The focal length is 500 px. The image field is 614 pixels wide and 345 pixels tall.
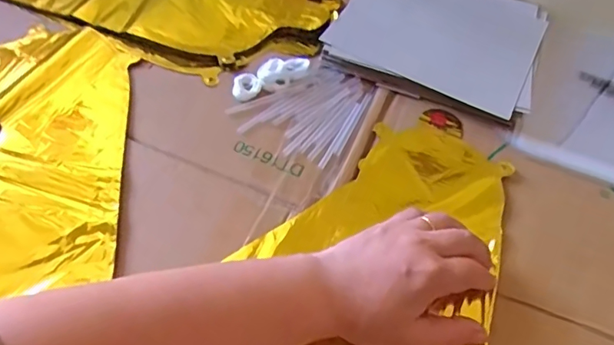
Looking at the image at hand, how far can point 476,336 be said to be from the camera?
0.333m

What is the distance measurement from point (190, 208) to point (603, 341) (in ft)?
1.046

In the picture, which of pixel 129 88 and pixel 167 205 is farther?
pixel 129 88

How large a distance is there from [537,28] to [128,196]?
457 millimetres

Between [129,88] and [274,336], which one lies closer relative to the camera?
[274,336]

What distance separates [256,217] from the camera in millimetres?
393

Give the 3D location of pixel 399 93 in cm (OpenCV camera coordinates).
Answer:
(9.0, -7.7, 48.7)

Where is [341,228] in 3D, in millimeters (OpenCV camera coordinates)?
(27, 44, 397)

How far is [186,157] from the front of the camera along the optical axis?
427mm

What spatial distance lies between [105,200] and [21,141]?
4.14 inches

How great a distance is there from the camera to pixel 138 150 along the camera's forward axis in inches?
16.74

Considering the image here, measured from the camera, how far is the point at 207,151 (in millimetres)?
433

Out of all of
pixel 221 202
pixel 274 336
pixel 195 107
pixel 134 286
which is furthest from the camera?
pixel 195 107

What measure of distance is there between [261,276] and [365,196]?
0.149m

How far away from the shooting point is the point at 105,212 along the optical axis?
1.257ft

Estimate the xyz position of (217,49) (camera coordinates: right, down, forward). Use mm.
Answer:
(-90, -123, 502)

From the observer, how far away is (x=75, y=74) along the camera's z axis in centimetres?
46.3

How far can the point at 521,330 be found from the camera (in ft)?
1.180

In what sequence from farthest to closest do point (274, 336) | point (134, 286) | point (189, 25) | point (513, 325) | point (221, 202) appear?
point (189, 25) > point (221, 202) > point (513, 325) > point (274, 336) > point (134, 286)

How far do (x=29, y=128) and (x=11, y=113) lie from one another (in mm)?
21

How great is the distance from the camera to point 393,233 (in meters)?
0.342

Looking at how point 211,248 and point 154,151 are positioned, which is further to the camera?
point 154,151

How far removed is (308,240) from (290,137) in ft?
0.337
